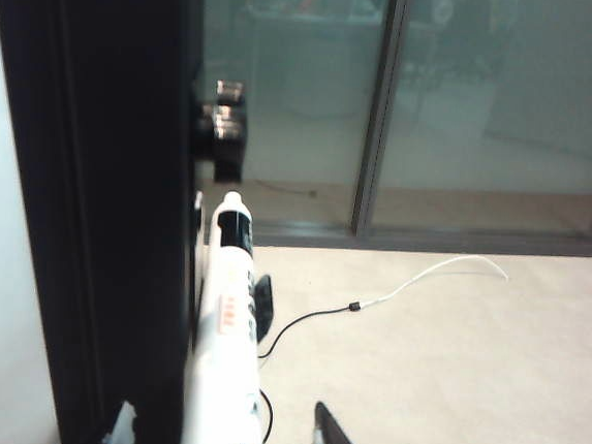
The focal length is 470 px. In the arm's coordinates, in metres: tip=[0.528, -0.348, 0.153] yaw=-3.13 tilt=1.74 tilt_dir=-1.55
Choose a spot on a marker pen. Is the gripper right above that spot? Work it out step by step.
Marker pen: pixel (223, 331)
Where the gripper would land: (223, 409)
Gap right in the picture ≈ -0.002 m
Gap up in the picture ≈ 0.017 m
Picture right, in the arm's axes = (cos(yaw), sin(yaw)) = (cos(-3.13), sin(-3.13)) = (-1.000, -0.012)
Picture up, in the arm's axes = (-sin(yaw), cos(yaw)) = (0.012, -1.000)
Move = gap right × picture right + gap up × picture up = -0.002 × (-1.000, -0.012) + 0.017 × (0.012, -1.000) = (0.002, -0.017) m
Target = tip + move = (0.528, -0.348) + (0.002, -0.017) = (0.530, -0.365) m
Length of the move = √(0.002² + (-0.017)²) = 0.017 m
Lined up (within 0.02 m)? 0.017 < 0.02, so yes
